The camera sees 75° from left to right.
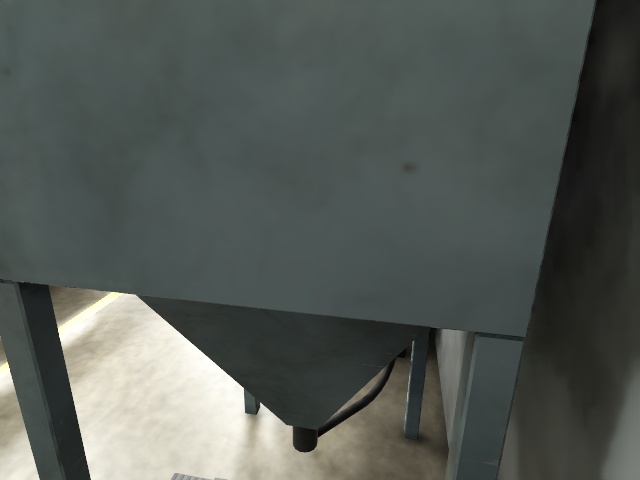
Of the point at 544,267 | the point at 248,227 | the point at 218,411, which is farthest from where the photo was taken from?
the point at 218,411

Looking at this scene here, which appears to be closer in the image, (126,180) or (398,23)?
(398,23)

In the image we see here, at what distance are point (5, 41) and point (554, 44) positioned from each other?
0.476m

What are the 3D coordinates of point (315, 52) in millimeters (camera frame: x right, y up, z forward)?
(-4, 153, 340)

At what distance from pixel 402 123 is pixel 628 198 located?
25.5cm

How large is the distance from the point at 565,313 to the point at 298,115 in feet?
1.422

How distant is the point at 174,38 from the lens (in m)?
0.358

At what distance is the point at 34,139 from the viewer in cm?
41.6

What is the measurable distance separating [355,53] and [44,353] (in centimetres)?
52.0

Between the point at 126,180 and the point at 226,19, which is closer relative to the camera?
the point at 226,19

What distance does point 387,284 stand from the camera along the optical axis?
0.393 meters

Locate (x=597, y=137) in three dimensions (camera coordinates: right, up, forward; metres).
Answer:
(0.327, 0.121, 0.489)

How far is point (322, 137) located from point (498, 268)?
194 millimetres

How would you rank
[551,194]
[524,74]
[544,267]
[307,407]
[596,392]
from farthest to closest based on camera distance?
[307,407] → [544,267] → [596,392] → [551,194] → [524,74]

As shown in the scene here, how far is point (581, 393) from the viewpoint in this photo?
18.87 inches

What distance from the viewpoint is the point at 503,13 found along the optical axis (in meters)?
0.307

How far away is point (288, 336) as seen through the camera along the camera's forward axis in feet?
2.207

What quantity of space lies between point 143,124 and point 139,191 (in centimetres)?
6.6

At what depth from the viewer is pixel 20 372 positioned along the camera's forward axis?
0.528 metres

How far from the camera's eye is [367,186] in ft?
1.204

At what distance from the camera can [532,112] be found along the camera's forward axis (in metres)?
0.324

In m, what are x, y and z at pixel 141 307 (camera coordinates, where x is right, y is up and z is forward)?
(-0.941, -0.356, 2.189)

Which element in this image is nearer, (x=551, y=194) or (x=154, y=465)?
(x=551, y=194)
